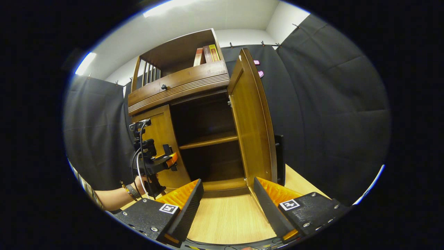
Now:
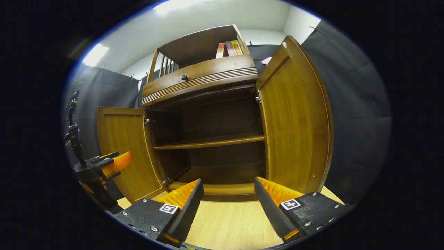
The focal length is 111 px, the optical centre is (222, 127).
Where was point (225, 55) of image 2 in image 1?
[202, 60]
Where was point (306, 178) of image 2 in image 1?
[264, 174]
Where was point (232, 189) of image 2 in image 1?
[217, 185]
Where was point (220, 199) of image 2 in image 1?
[208, 196]
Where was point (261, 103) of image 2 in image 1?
[231, 107]
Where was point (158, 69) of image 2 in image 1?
[140, 76]
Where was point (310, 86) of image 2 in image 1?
[255, 98]
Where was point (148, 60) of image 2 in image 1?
[131, 65]
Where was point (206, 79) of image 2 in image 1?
[184, 88]
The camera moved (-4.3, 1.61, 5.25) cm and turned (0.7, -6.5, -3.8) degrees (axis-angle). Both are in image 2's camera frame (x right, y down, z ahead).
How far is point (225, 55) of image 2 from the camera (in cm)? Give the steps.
Match in image 1: (202, 60)
Lens distortion: too large to triangulate
Estimated depth ~ 54.8 cm
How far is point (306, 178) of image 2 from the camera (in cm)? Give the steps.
Match in image 1: (264, 174)
Lens distortion: too large to triangulate
Estimated depth ~ 12.5 cm
